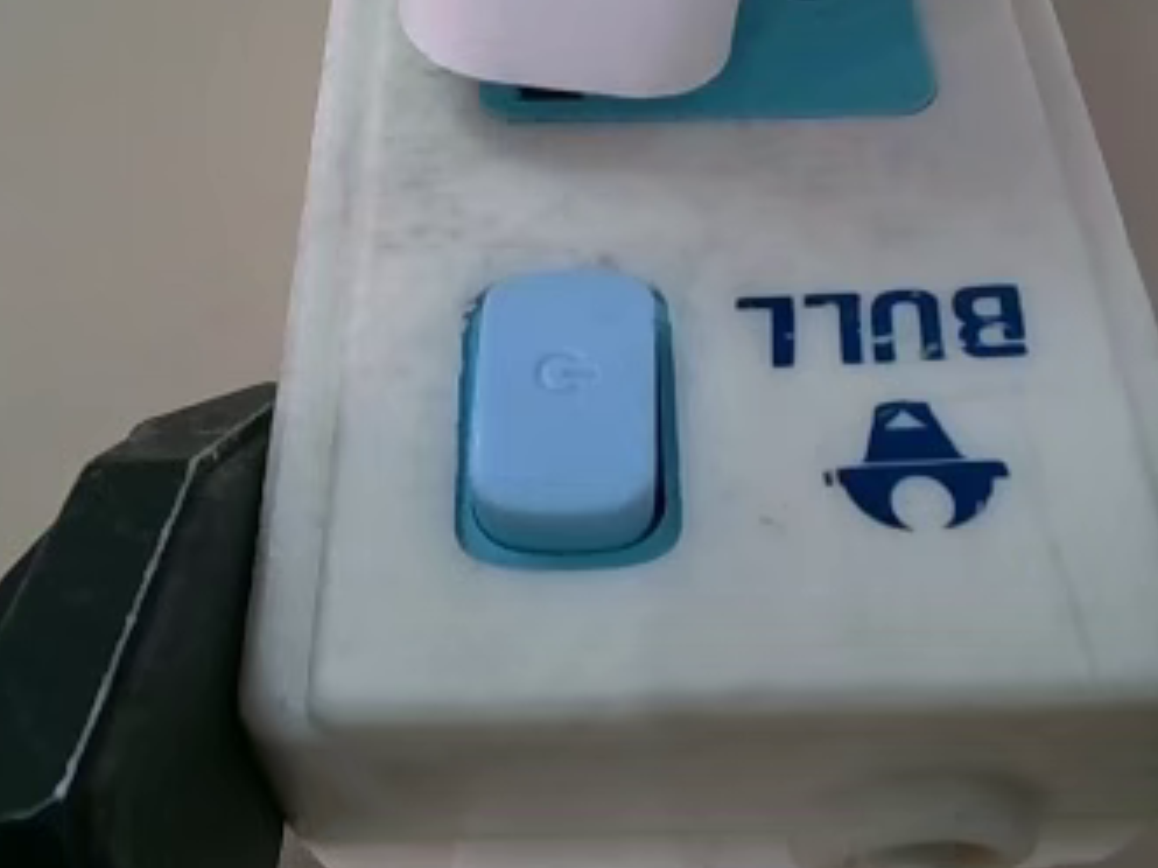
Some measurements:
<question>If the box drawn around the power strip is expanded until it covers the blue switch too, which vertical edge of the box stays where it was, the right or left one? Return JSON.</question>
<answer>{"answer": "right"}</answer>
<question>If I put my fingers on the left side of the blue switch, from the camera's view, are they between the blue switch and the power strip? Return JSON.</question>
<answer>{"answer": "no"}</answer>
